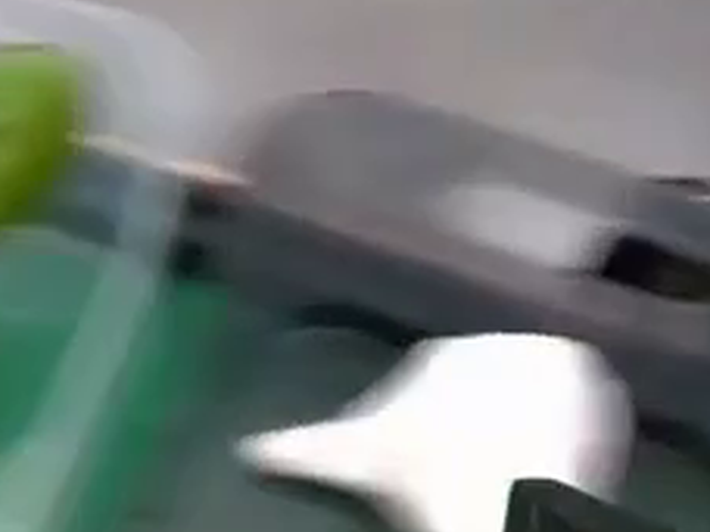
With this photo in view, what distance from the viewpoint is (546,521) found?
0.346 feet

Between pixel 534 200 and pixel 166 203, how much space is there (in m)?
0.084

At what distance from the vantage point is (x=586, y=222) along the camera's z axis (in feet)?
0.787

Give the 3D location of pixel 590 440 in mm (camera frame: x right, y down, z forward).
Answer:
(53, 41, 251)

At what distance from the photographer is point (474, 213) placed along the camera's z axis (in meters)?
0.246

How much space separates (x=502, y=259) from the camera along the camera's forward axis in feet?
0.848

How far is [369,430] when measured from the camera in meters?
0.249

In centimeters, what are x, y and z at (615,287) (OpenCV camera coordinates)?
(5.8, 0.6, 25.4)

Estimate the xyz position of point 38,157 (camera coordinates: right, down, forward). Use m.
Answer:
(-0.074, -0.026, 0.230)

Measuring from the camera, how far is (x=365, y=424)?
25.0 cm

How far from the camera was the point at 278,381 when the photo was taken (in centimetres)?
27.5

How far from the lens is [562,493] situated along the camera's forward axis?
105mm

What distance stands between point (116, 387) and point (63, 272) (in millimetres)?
42

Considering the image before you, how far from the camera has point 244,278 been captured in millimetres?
264
